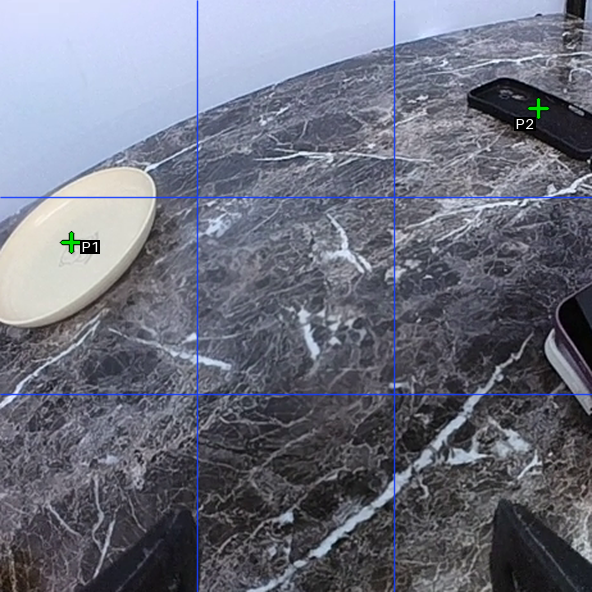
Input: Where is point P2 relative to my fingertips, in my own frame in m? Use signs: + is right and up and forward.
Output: (0.204, 0.110, 0.375)
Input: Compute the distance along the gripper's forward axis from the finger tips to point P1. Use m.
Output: 0.307
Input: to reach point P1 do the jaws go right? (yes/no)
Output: no
